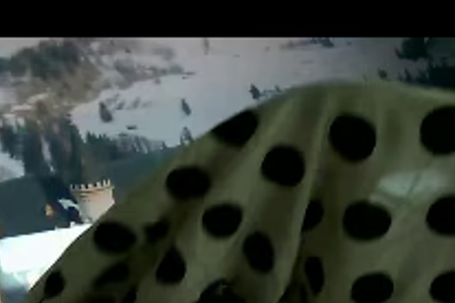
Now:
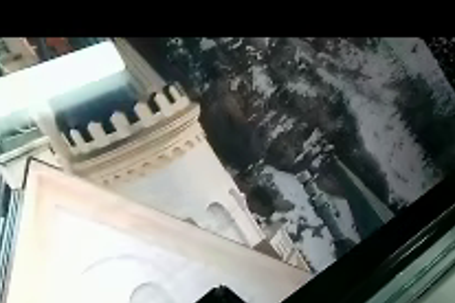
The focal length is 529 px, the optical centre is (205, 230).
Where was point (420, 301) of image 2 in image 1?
out of view
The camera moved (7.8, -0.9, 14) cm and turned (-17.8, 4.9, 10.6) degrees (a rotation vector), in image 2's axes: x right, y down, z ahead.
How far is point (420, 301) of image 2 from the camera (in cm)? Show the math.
Match in image 1: out of view, so can't triangulate
Estimated depth ≈ 67.3 cm
